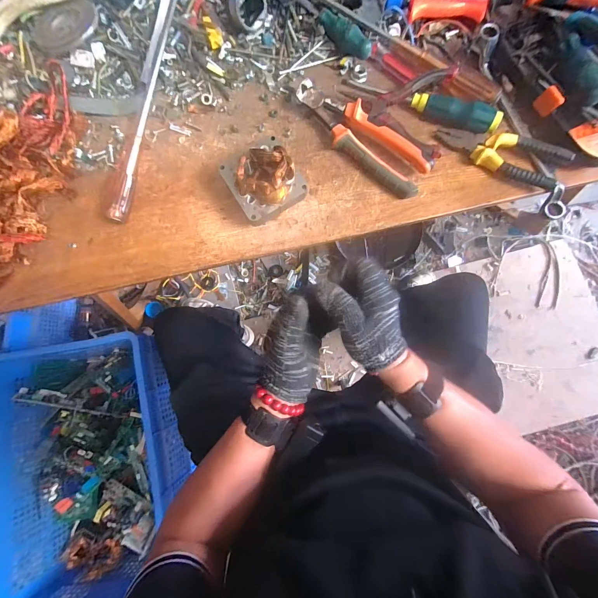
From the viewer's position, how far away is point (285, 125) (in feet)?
1.264

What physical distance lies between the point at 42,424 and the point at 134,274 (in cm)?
73.3

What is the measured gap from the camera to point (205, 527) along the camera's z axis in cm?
30.7

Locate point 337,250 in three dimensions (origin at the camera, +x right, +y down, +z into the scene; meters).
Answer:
(0.145, -0.183, 1.081)

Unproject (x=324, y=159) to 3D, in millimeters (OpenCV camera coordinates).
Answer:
(34, -185, 378)

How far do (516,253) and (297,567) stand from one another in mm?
1227

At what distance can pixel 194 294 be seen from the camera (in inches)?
41.70

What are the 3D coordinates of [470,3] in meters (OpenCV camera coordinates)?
(0.226, -0.390, 0.377)

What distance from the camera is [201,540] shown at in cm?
30.1

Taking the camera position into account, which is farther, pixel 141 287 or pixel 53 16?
pixel 141 287

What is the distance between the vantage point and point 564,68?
356 millimetres

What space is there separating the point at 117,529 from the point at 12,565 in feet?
0.690

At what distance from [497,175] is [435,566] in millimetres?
416

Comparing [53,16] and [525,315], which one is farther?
[525,315]

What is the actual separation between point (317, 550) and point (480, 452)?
0.684ft

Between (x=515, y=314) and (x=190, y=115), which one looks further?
(x=515, y=314)

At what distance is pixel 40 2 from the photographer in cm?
38.4

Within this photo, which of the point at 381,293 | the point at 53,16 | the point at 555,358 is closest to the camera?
the point at 381,293

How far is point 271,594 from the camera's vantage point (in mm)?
203

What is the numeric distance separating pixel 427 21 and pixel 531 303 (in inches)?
40.56

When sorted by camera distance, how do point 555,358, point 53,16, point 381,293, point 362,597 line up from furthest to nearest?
point 555,358, point 53,16, point 381,293, point 362,597

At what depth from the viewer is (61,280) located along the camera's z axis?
0.359 m

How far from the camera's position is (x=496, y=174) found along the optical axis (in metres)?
0.364
